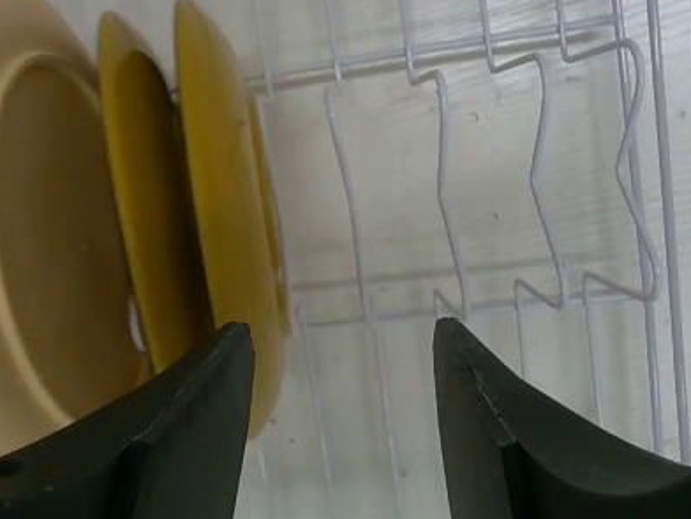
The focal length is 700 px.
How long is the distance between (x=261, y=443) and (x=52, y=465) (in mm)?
275

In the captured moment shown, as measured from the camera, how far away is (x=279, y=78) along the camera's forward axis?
0.308m

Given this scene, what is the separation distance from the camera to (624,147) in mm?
287

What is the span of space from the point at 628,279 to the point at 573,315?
0.091ft

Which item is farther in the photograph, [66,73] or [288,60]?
[288,60]

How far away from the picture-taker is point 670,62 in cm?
27.9

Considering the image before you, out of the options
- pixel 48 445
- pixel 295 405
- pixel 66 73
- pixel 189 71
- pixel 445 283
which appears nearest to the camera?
pixel 48 445

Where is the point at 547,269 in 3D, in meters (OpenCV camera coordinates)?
(0.089, 0.004, 0.303)

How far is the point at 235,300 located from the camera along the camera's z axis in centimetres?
18.8

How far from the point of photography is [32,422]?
0.587ft

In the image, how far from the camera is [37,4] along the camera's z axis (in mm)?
213

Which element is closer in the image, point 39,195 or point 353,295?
point 39,195

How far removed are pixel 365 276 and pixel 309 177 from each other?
0.051 meters

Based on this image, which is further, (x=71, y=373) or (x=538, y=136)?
(x=538, y=136)

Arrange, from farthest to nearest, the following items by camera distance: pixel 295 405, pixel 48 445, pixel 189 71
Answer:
pixel 295 405 → pixel 189 71 → pixel 48 445

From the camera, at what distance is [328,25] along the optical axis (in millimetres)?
298

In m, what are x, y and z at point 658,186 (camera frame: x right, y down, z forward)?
(0.132, -0.031, 0.288)

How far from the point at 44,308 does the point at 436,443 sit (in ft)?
0.650

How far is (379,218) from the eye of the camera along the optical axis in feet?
1.023

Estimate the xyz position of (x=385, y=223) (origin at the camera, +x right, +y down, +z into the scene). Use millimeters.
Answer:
(18, -16, 312)

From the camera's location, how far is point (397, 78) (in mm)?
299

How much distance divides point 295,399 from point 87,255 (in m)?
0.148

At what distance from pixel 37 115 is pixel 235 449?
125 mm
